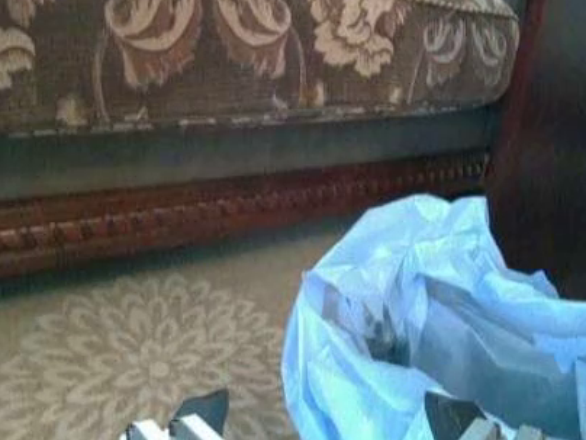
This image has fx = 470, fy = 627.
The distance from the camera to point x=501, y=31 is 109.5 cm.
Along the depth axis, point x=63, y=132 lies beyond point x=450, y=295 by 25.3 cm.
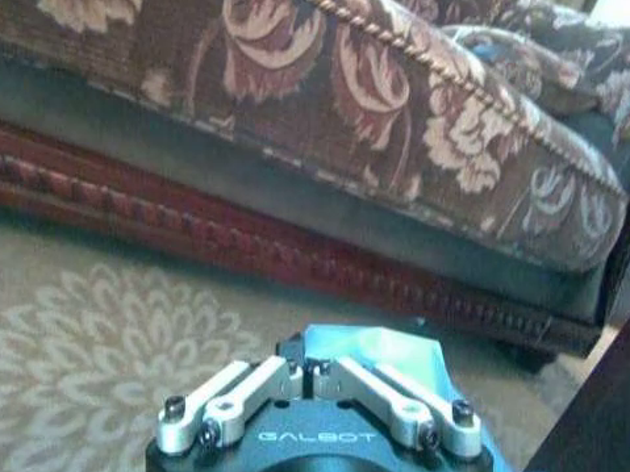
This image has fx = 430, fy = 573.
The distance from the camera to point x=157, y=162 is 59.7 cm.
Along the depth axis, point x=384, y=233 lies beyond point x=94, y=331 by 23.9 cm.
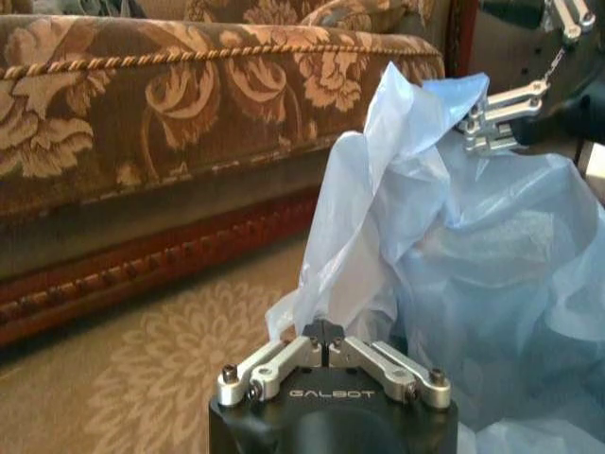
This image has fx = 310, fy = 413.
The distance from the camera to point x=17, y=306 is 52.3 cm.
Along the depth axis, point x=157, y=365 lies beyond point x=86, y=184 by 10.4 cm.
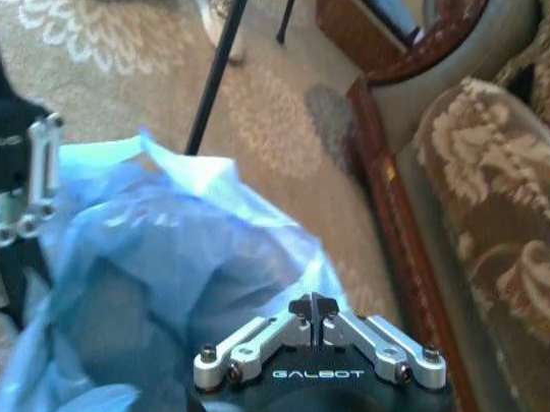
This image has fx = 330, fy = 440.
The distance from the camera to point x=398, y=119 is 91.3 cm.
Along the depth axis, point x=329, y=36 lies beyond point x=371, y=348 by 136.4 cm.
